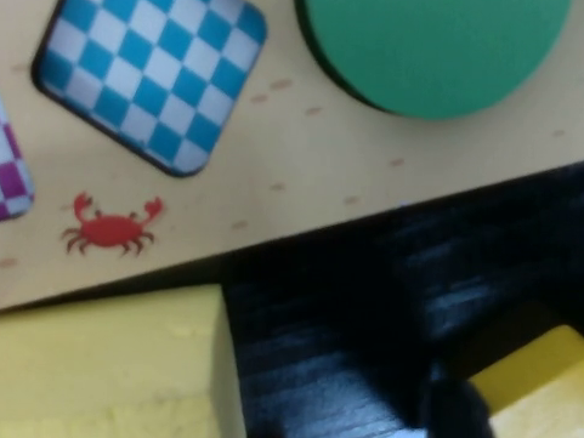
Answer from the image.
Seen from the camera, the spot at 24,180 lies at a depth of 10.4 centimetres.
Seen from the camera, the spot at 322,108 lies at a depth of 10.3 centimetres.
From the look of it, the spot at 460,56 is 9.5 centimetres from the camera.
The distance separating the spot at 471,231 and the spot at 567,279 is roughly 1.9 centimetres.
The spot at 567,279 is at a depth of 12.1 centimetres.
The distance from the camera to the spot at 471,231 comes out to 11.7 centimetres.
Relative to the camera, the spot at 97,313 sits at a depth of 10.7 centimetres.
